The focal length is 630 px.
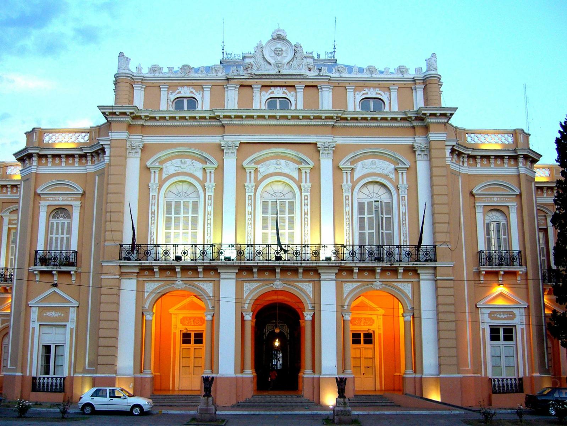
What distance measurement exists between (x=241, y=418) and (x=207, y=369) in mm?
3103

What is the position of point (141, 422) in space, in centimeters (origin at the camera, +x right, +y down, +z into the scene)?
(-469, 692, 2100)

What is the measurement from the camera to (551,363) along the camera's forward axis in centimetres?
2788

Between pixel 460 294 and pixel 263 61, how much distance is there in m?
12.8

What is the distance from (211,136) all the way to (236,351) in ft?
29.2

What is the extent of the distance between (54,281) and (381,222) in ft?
45.4

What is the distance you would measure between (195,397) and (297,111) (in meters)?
12.2

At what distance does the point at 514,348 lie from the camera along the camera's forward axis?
2631 cm

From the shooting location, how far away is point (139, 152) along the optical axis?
26.6 metres

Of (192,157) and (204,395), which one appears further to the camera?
(192,157)

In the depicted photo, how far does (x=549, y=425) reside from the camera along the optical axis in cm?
2036

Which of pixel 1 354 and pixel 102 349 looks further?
pixel 1 354

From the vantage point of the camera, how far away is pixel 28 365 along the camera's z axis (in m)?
26.0

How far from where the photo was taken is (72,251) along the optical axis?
87.2 feet

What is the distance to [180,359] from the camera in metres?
27.9

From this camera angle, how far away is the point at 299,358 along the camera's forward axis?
28641 mm

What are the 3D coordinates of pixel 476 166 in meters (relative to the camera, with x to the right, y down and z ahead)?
(8.46, -2.04, 27.78)

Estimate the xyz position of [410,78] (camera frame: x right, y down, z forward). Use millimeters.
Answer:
(5448, -5784, 27250)

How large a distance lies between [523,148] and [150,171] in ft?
52.5

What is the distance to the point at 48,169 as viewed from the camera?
91.0ft
